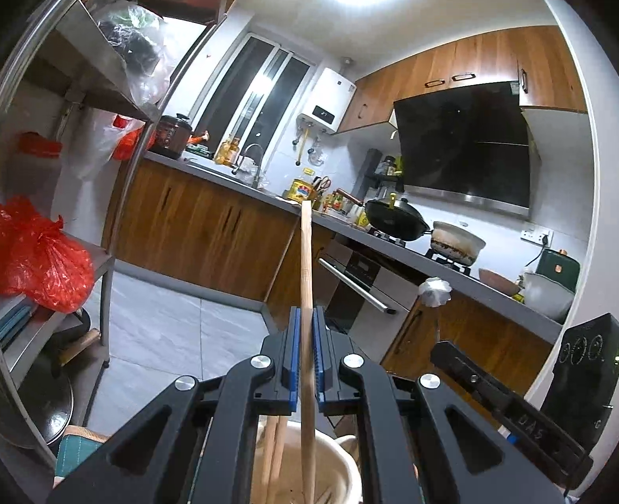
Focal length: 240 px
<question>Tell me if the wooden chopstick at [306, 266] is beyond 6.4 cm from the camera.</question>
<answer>yes</answer>
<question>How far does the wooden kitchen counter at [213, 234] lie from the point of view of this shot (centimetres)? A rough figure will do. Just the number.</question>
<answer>138</answer>
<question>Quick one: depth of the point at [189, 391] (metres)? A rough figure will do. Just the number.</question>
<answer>0.06</answer>
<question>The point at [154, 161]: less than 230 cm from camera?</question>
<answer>yes</answer>
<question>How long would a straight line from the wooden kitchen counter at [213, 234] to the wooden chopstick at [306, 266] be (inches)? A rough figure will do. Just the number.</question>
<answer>54</answer>
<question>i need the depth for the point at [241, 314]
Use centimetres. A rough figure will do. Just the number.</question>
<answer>152</answer>
